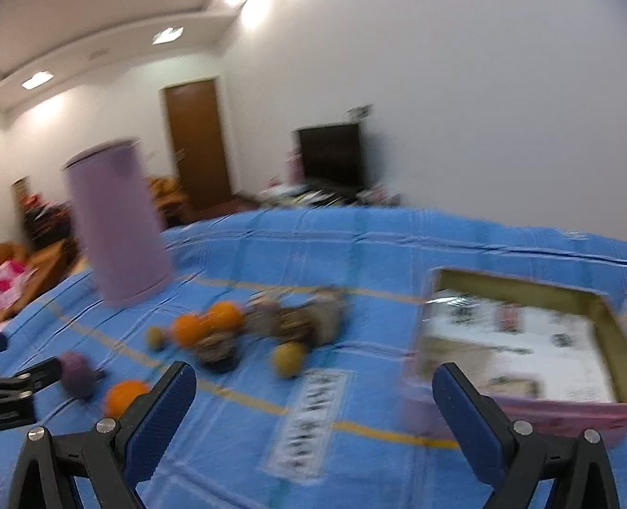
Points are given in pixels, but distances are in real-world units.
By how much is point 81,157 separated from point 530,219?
146.7cm

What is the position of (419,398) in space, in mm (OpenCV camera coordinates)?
(61, 81, 142)

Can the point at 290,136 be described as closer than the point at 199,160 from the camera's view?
Yes

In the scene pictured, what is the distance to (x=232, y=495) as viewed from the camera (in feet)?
0.41

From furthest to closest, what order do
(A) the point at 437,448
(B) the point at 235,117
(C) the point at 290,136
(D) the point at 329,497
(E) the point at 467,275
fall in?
(B) the point at 235,117
(C) the point at 290,136
(E) the point at 467,275
(A) the point at 437,448
(D) the point at 329,497

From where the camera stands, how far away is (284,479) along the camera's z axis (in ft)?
0.44

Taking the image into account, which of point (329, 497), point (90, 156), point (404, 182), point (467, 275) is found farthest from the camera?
point (404, 182)

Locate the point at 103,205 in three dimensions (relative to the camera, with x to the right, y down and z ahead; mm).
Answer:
(-275, -72, 302)

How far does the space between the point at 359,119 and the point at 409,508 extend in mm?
1949

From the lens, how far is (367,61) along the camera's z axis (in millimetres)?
1505

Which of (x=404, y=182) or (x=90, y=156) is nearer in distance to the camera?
(x=90, y=156)

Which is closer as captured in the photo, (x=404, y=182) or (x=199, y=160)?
(x=404, y=182)

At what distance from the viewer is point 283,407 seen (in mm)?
188

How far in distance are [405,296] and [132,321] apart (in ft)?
1.09

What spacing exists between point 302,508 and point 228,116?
4693 millimetres

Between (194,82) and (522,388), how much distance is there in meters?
4.84

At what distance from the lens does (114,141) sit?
297 mm

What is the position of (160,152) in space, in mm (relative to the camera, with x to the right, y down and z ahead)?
(-2266, -1572, 3678)

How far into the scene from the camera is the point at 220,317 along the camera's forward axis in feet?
0.87

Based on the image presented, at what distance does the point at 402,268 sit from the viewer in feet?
1.05

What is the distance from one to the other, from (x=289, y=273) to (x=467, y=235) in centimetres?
22.8

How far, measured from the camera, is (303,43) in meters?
1.95

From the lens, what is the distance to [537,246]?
276 millimetres
